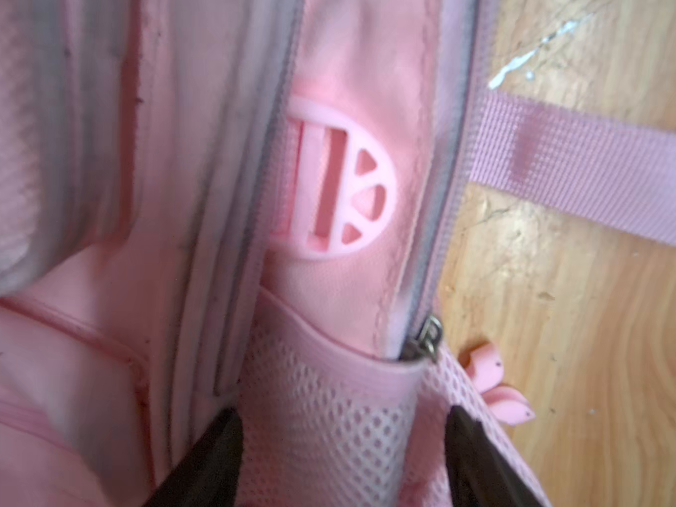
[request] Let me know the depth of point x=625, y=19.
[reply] 8.6 cm
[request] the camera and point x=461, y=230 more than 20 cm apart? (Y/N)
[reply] N
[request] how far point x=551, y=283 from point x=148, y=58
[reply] 12.6 cm
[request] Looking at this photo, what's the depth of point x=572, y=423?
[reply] 12.4 cm
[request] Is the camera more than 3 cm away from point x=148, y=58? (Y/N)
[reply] Y
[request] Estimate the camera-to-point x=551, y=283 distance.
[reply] 11.0 cm
